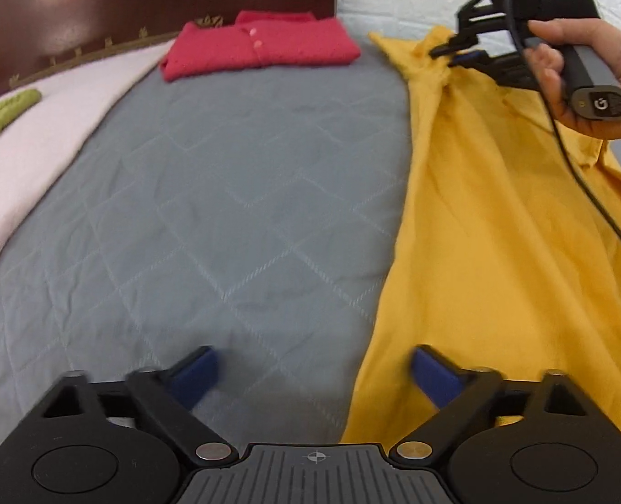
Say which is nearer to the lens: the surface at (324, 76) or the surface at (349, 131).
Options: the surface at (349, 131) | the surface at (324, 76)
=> the surface at (349, 131)
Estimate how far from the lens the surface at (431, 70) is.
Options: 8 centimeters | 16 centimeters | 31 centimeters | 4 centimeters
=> 31 centimeters
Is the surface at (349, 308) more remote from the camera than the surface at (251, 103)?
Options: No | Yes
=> No
